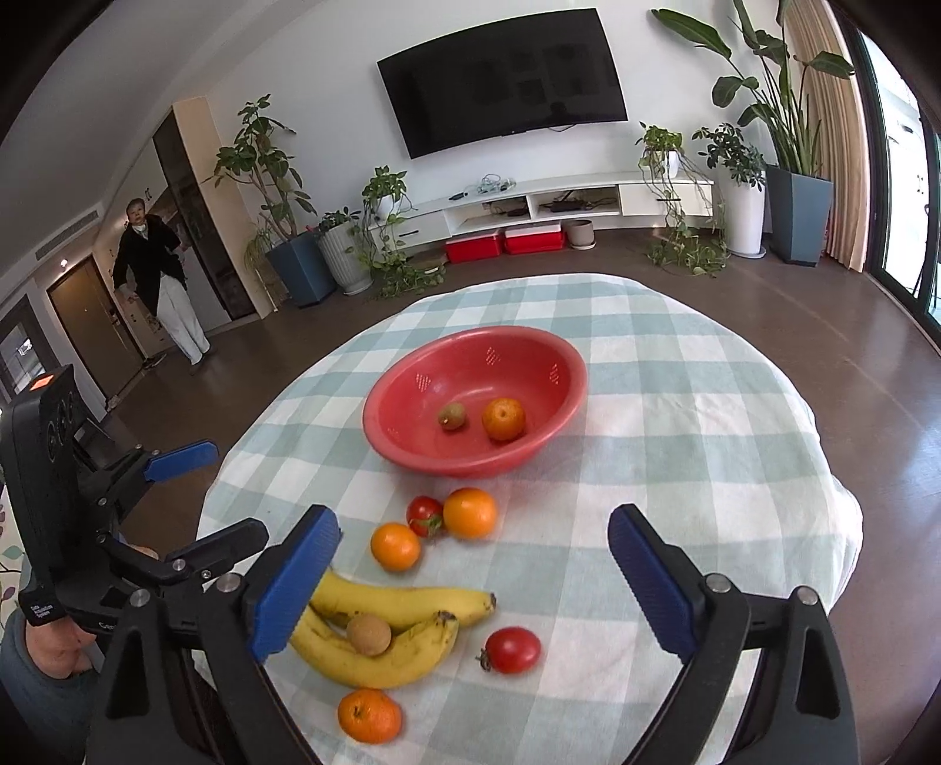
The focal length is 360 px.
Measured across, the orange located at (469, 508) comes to 1.5 inches.
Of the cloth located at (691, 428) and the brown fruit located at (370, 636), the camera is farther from the cloth.
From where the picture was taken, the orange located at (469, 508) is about 9.7 inches away.
